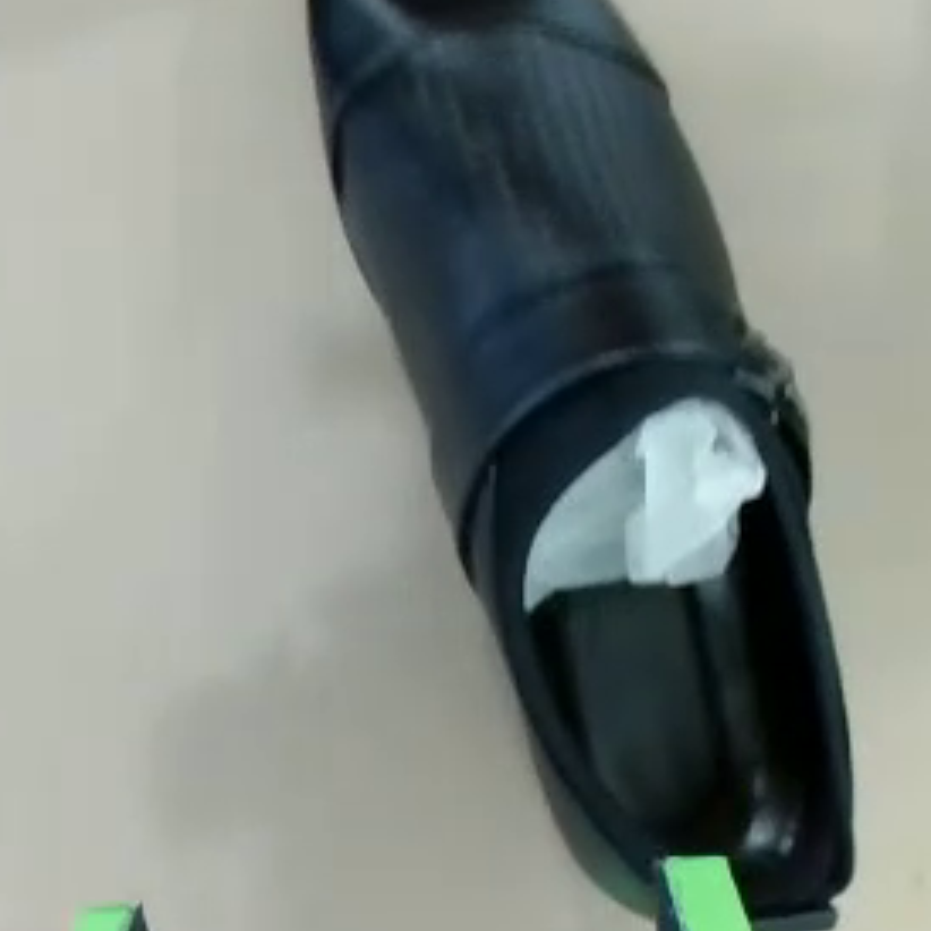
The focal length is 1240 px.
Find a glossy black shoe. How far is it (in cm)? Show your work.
Location: (528, 215)
Edges: (433, 446), (753, 333)
Apparent size = √((753 - 433)² + (446 - 333)²) = 339 px
Physical size ≈ 6.9 cm
Distance from the camera = focal length · physical size / apparent size = 1240 · 6.9 / 339 = 25.2 cm
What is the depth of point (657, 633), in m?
0.265
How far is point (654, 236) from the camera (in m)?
0.243
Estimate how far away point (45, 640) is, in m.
0.324
